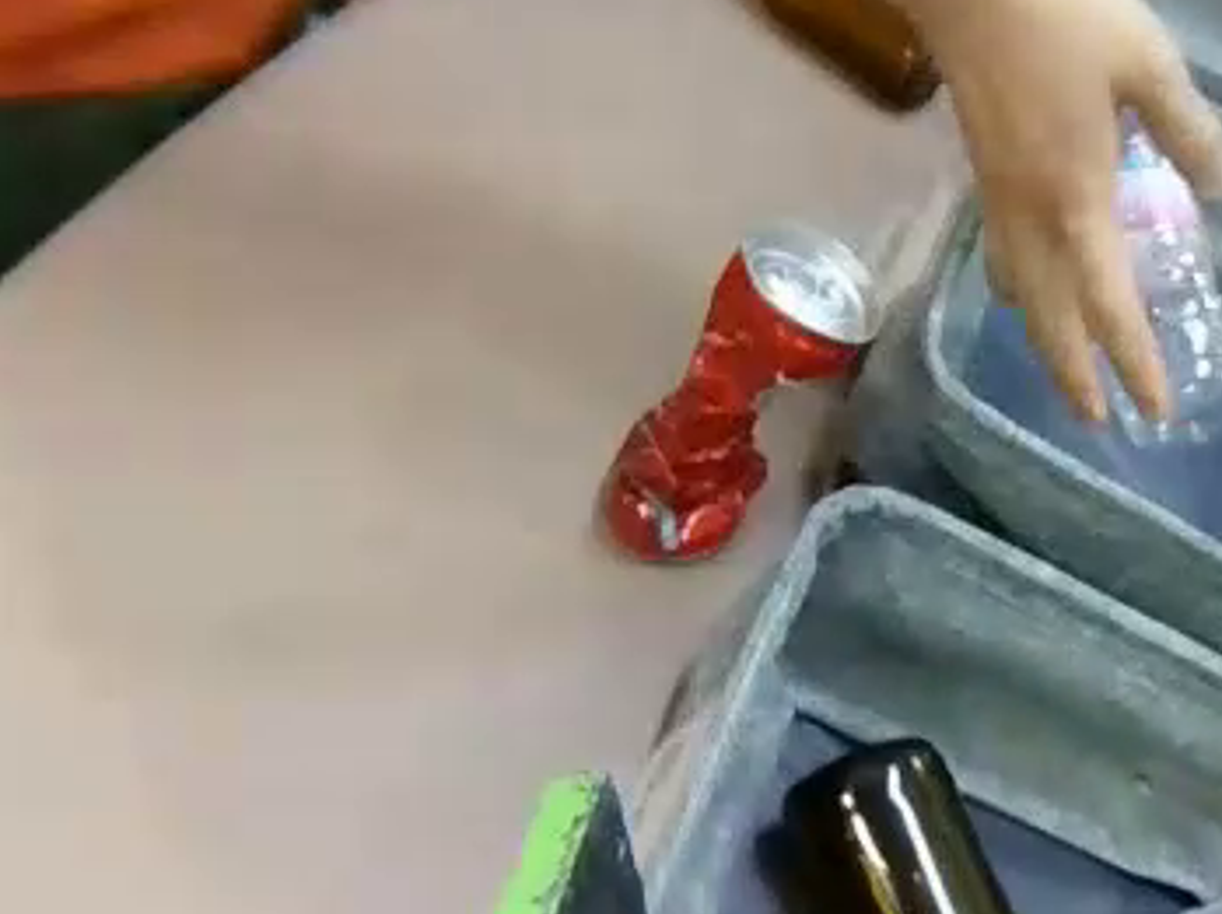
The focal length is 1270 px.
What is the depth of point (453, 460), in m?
0.459
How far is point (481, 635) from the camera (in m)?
0.418
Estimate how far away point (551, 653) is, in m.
0.422
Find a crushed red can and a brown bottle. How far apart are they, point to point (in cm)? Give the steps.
Crushed red can: pixel (796, 299), depth ≈ 39.1 cm
Brown bottle: pixel (898, 891), depth ≈ 34.6 cm
Offset in the image plane ≈ 17.4 cm
Depth offset = 39.1 - 34.6 = 4.5 cm
Distance = sqrt(offset in the image plane^2 + depth offset^2) = sqrt(17.4^2 + 4.5^2) = 18.0 cm
